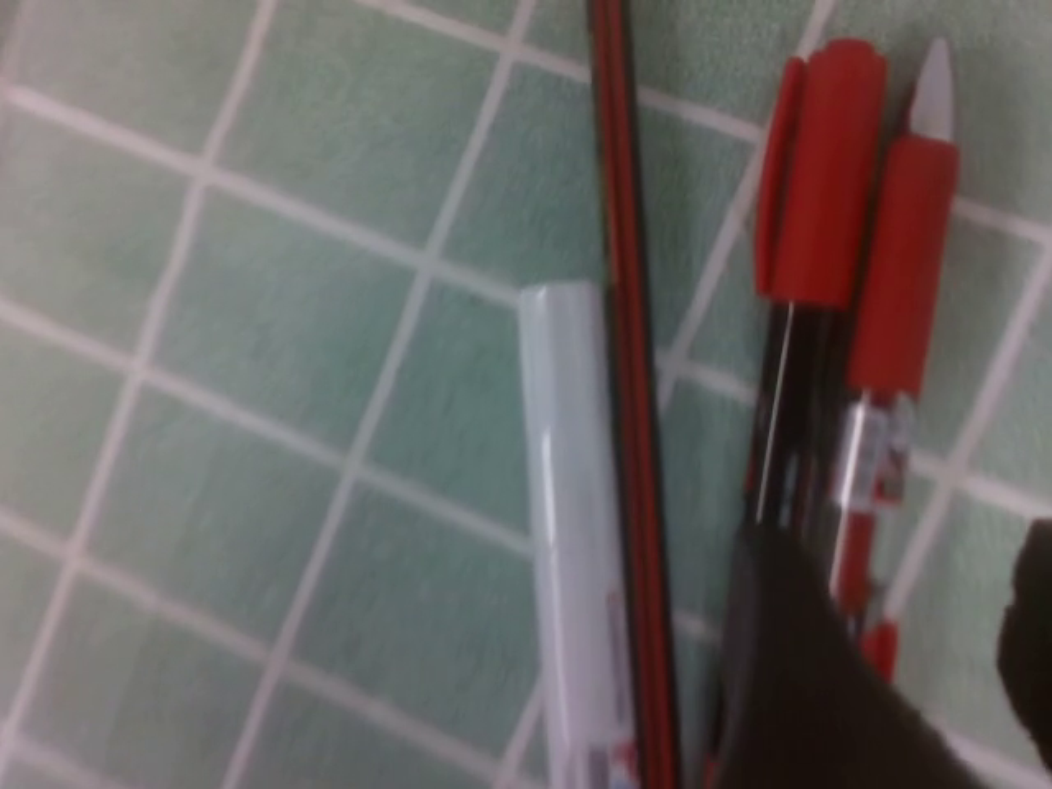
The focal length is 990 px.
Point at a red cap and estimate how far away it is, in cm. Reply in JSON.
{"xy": [819, 163], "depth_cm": 16.2}
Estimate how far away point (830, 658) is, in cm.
8.1
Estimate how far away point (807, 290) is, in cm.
16.3
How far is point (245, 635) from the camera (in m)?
0.202
